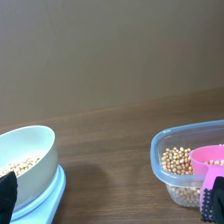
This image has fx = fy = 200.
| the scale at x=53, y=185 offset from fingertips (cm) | left: 10.2, then down: 17.5, then forward: 17.6 |
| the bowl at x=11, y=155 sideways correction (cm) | left: 20.4 |
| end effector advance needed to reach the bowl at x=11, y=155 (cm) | 24.8 |
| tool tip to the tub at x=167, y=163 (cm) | 23.7 |
